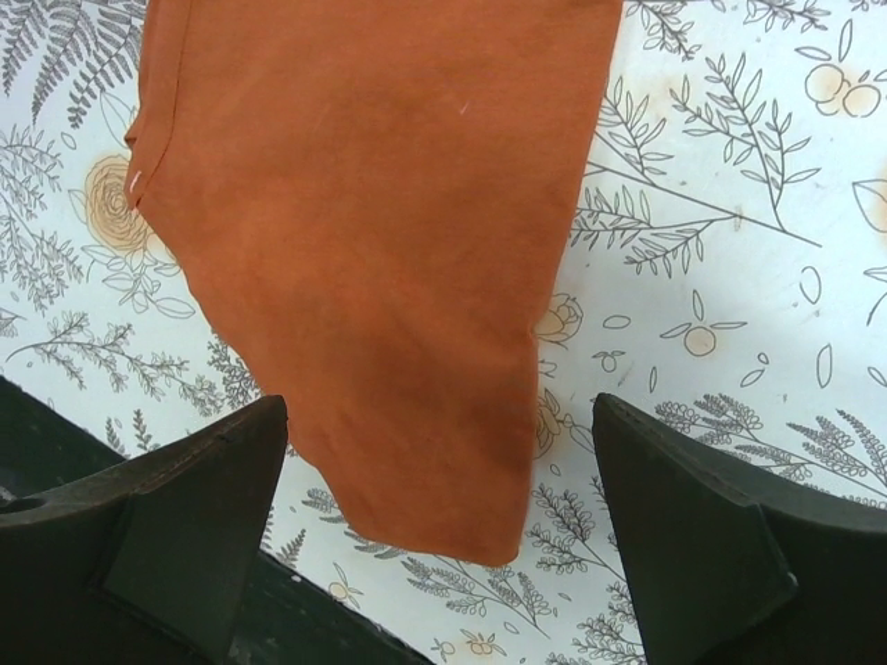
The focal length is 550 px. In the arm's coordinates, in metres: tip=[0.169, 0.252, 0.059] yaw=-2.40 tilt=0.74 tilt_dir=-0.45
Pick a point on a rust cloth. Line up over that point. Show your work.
Rust cloth: pixel (355, 169)
Where the gripper would land: (473, 378)
Gap right in the picture: about -0.042 m
Gap up in the picture: about 0.068 m
Picture right, in the arm's axes = (cos(yaw), sin(yaw)) = (cos(-2.40), sin(-2.40)) = (-0.737, -0.675)
Picture up, in the arm's axes = (-sin(yaw), cos(yaw)) = (0.675, -0.737)
Move = gap right * picture right + gap up * picture up = -0.042 * (-0.737, -0.675) + 0.068 * (0.675, -0.737) = (0.077, -0.022) m
Target = tip + move = (0.169, 0.252) + (0.077, -0.022) = (0.246, 0.230) m
Distance to move = sqrt(0.077^2 + (-0.022)^2) = 0.080 m
Lined up to begin with (within 0.02 m)? 0.080 >= 0.02, so no
